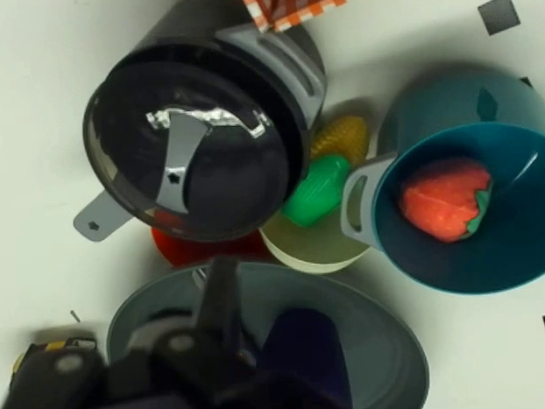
[request] Express the location of the lid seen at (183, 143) relative to the camera as a 3D vector in inches, with the axes being x right, y down, z forward.
[reply] (-2.0, -1.0, 12.4)
